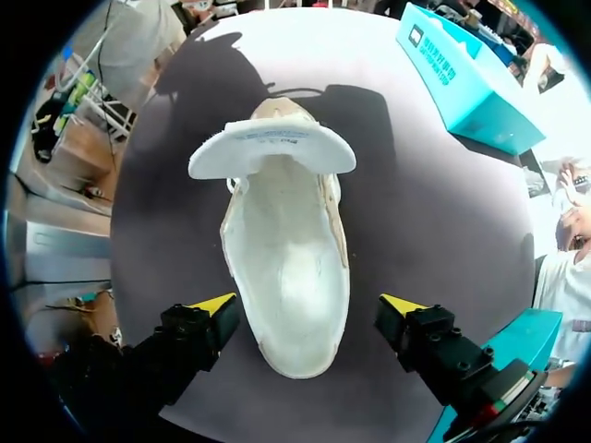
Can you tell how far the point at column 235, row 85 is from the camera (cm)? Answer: 26.3 cm
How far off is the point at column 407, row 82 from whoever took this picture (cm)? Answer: 27.1 cm
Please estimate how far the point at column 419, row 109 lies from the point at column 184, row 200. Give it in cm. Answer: 41.7 cm
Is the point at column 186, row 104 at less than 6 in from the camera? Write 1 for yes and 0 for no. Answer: 0
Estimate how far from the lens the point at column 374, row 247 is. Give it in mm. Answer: 229 mm
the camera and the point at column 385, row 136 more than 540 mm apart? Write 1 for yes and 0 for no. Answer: 0
